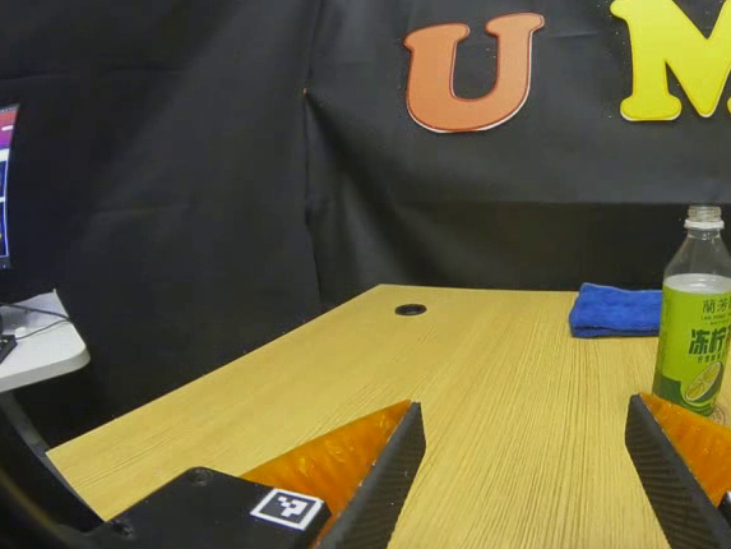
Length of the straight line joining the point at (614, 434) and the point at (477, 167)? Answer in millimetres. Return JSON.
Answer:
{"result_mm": 563}
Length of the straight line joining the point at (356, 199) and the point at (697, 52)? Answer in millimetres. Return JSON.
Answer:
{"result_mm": 740}
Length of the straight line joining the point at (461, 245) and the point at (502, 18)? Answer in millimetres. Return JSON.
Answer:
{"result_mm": 524}
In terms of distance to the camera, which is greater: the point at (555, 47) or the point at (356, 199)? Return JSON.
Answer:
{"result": "point at (356, 199)"}
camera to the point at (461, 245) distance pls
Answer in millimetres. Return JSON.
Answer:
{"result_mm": 742}
